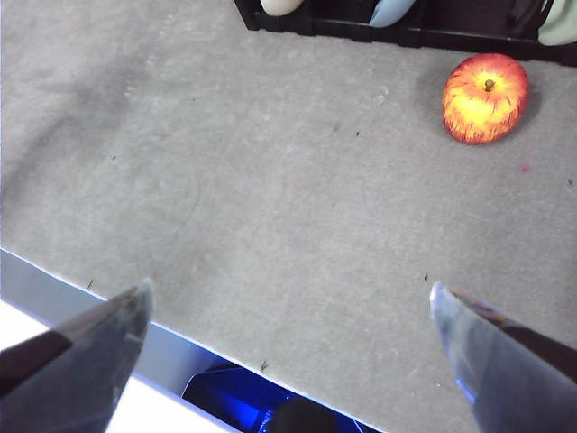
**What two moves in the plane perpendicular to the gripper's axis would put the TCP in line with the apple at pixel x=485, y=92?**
right 157 mm, then up 45 mm

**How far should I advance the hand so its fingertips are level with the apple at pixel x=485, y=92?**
~235 mm

